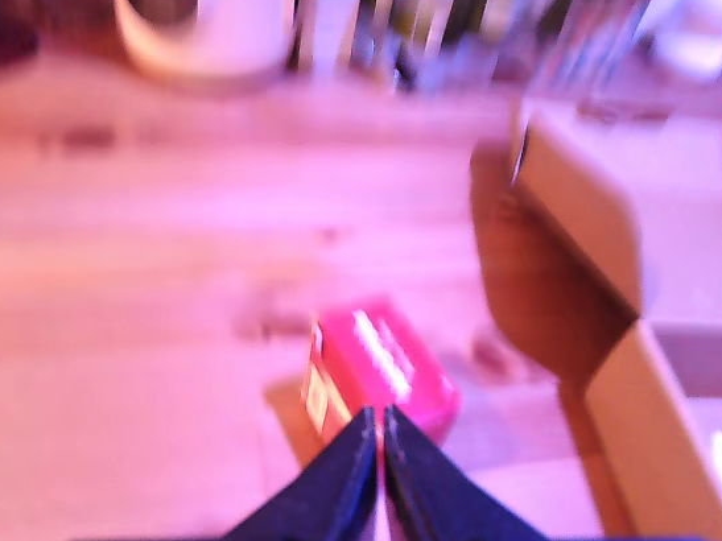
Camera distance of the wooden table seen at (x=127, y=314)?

Close to 342 mm.

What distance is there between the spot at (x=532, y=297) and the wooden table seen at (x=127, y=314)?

Around 259 mm.

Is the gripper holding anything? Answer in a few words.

Nothing clearly held; tips near a pinkish-red block.

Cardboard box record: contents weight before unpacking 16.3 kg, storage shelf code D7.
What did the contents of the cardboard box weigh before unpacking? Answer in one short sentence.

The contents weighed 16.3 kg before unpacking.

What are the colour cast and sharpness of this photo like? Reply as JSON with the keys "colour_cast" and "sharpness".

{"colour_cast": "pink-purple", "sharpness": "blurry"}

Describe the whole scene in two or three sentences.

A dark two-fingered gripper points at a small pinkish-red box-shaped object on a wooden table. An open cardboard box is on the right, casting a shadow on the wood. Along the back are a pale rounded container and other cluttered items that are hard to make out.

